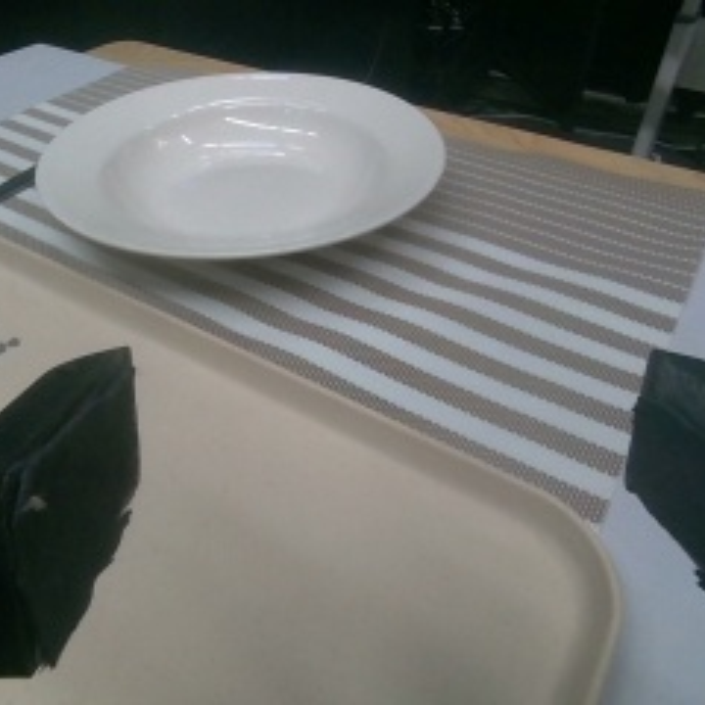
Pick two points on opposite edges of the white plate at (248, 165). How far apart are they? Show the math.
Real size ≈ 20.6 cm
Edge pixels: (39, 165), (442, 165)
Size in pixels = 442 − 39 = 403 px
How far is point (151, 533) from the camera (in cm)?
20.7
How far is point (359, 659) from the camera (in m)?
0.177
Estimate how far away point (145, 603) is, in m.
0.190
